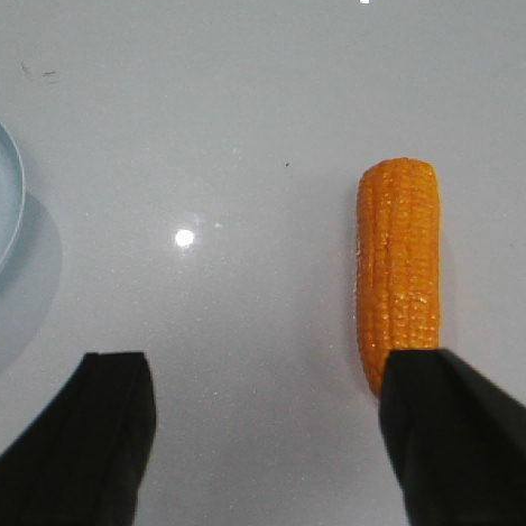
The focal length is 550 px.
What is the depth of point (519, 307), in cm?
30.1
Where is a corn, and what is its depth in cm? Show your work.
Position in the image: (397, 201)
Edge pixels: (357, 277), (437, 277)
Span in the image = 437 - 357 = 80 px
Actual span ≈ 3.9 cm
Distance = focal length * actual span / span in the image = 550 * 3.9 / 80 = 26.8 cm
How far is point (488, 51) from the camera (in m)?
0.397
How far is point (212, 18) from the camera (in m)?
0.437
